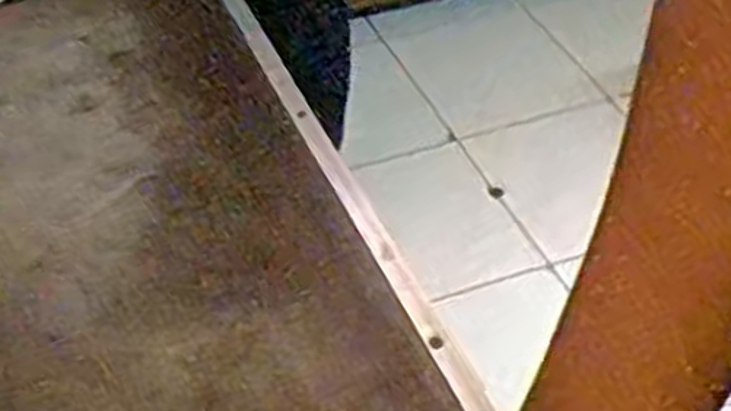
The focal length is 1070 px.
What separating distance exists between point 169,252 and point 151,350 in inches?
2.46

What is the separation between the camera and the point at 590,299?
0.389 m

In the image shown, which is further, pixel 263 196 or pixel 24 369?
pixel 263 196

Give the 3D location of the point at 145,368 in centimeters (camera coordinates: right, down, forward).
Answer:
(-10.8, 8.0, 52.2)

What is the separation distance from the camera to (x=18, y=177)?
0.596 metres

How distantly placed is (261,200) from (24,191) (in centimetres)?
13.5

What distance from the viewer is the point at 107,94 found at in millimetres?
654

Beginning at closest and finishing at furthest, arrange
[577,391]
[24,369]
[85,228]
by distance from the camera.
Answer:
[577,391] → [24,369] → [85,228]

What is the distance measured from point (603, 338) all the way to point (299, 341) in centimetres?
19.0

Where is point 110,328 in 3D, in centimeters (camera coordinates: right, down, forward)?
(-12.9, 6.2, 53.2)

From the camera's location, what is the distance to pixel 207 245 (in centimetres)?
57.2

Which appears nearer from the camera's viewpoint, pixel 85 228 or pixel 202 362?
pixel 202 362

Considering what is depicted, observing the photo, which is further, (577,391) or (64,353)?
(64,353)

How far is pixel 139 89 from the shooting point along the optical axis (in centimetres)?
65.9

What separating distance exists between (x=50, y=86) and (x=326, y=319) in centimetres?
24.7

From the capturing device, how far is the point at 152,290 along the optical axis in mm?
547

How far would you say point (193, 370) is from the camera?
522mm

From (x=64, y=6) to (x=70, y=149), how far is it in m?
0.138

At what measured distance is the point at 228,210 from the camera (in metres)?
0.588

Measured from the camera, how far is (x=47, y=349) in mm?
520

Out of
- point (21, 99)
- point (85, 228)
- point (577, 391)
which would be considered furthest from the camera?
point (21, 99)

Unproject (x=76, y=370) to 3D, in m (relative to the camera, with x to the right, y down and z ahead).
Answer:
(-0.141, 0.081, 0.516)

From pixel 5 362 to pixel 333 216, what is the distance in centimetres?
19.2
